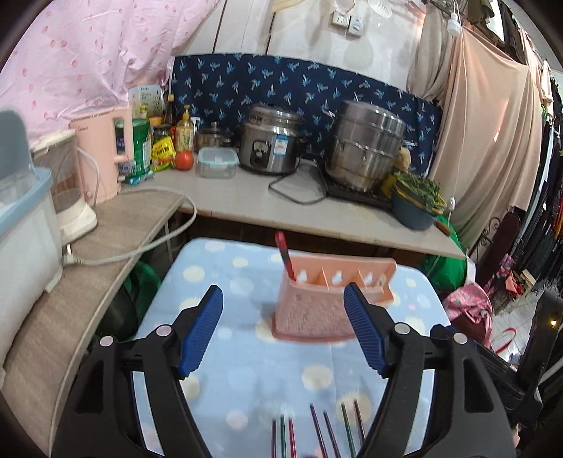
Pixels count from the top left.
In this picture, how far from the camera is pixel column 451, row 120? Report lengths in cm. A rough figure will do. 75 centimeters
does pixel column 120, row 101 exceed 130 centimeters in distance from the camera Nope
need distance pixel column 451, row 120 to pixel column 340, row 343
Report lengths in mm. 1163 millimeters
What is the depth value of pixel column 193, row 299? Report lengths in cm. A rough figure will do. 37 centimeters
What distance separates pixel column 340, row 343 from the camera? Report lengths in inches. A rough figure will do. 13 inches
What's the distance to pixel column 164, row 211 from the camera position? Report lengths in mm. 467 millimeters
